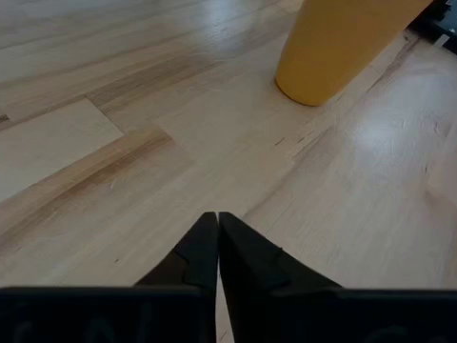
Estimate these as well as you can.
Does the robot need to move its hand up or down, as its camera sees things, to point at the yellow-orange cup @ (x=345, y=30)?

up

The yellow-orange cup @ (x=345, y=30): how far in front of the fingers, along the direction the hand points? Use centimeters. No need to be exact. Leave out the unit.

14

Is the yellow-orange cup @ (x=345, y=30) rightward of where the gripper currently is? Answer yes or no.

yes

